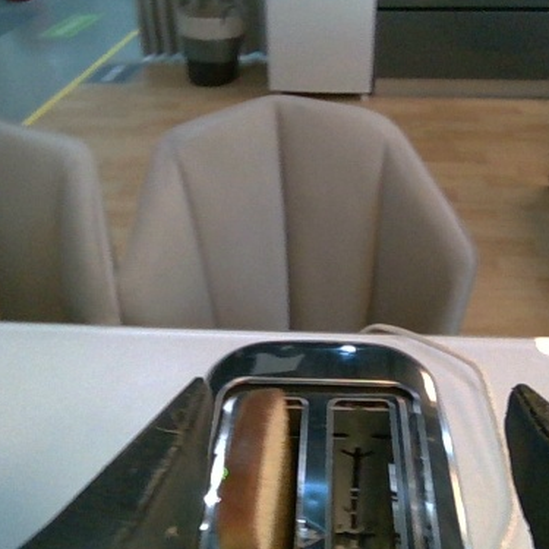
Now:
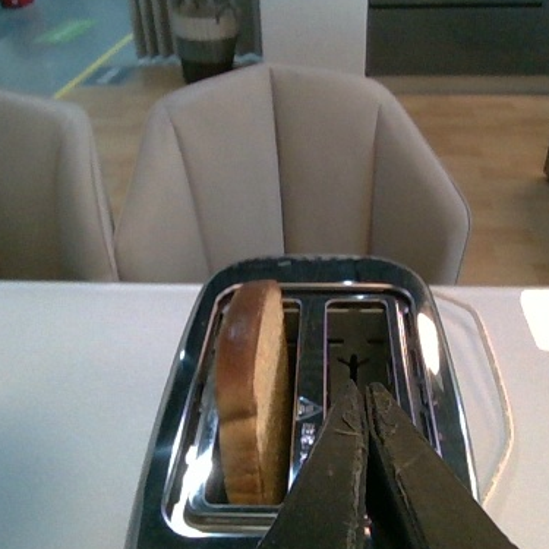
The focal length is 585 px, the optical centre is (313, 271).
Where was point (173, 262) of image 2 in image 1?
[176, 300]
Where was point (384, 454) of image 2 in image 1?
on the gripper
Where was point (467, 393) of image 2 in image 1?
[470, 465]
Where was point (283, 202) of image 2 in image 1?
[287, 236]
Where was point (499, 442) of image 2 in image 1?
[502, 516]
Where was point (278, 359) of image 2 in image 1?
[282, 482]
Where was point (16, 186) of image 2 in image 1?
[19, 220]
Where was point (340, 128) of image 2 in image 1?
[346, 163]
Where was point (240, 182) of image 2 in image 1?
[244, 217]
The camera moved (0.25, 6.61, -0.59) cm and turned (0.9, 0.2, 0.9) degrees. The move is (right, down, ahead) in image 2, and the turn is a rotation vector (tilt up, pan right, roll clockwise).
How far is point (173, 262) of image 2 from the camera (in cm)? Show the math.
Match in image 1: (176, 300)
Lens distortion: small
Without the rotation = (176, 300) rotated by (-0.9, -0.2, -0.9) degrees = (174, 311)
Shift in y = 311 - 262 = 49 px
Pixels from centre = 311 - 271 = 40 px
Depth = (focal length * move down - pixels from centre * move ahead) / shift = (585 * 6.61 - 40 * (-0.59)) / 49 = (3866.85 - (-23.6)) / 49 = 3890.45 / 49 = 79.4 cm
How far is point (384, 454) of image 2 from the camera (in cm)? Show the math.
Match in image 1: it moves with the camera, so can't triangulate
Estimated depth: about 8.0 cm
